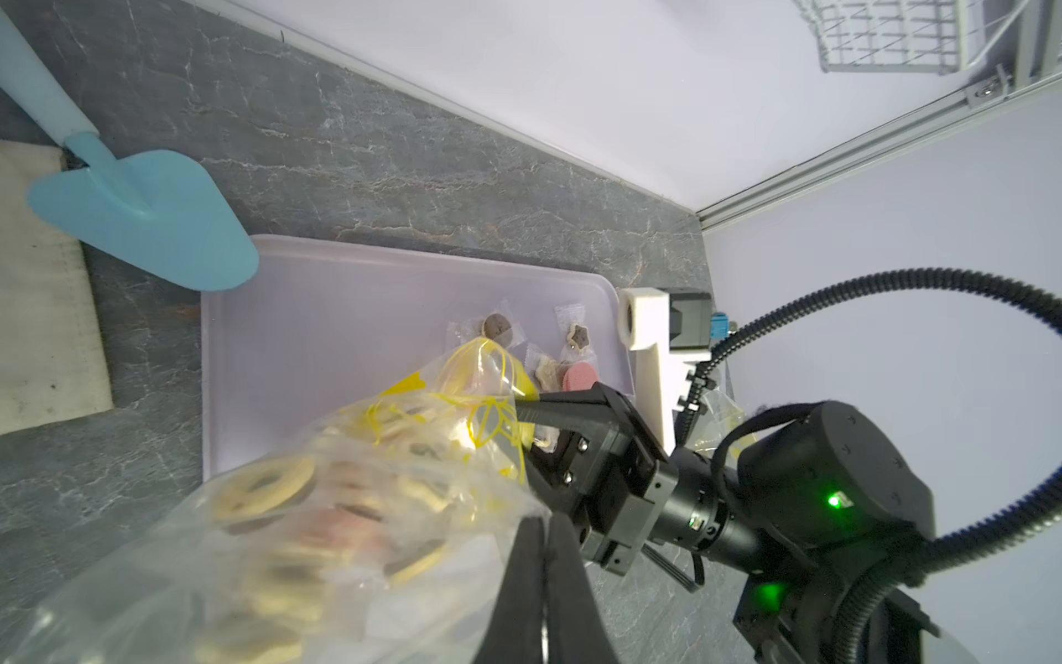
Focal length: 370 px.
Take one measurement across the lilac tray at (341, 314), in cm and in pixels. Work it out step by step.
Real size ≈ 37.0 cm
Edges: (202, 363), (607, 281)
Size in pixels = √((607 − 202)² + (363 − 281)²) = 413 px
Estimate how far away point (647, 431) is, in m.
0.209
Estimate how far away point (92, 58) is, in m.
0.209
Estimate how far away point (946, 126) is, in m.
0.491
